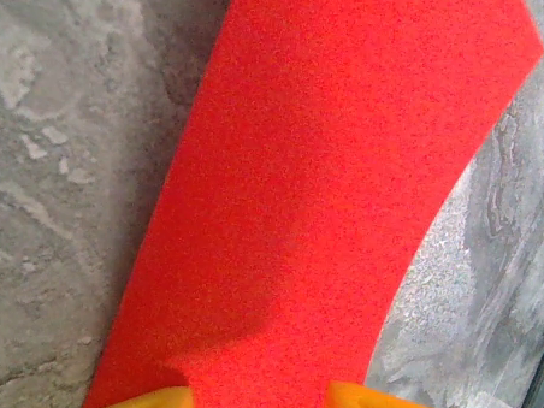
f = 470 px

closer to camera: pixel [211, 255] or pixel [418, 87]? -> The nearer one is pixel [211, 255].
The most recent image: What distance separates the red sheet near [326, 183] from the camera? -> Looks like 97 mm.
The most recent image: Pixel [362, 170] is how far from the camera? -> Roughly 105 mm.
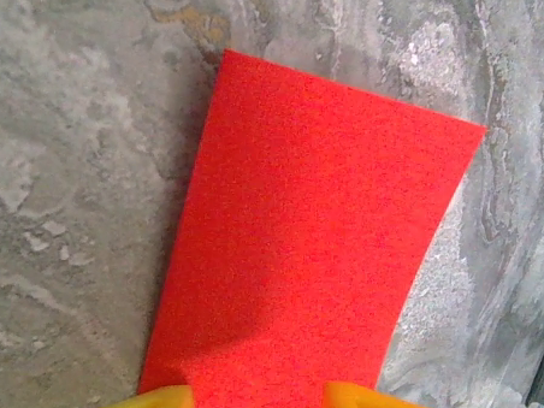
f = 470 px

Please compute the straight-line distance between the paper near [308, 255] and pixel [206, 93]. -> roughly 33 mm
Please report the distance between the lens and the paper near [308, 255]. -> Maybe 84 mm.
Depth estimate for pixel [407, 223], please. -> Roughly 90 mm from the viewpoint.
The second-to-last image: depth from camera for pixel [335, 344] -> Looks like 124 mm.
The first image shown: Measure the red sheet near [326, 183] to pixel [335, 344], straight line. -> roughly 49 mm
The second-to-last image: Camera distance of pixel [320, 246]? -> It's about 104 mm away.
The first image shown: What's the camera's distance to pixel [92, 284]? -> 67 mm from the camera.
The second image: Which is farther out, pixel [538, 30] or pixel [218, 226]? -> Looks like pixel [538, 30].
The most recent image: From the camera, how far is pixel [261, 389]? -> Depth: 90 mm.
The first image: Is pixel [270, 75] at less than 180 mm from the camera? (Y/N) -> Y
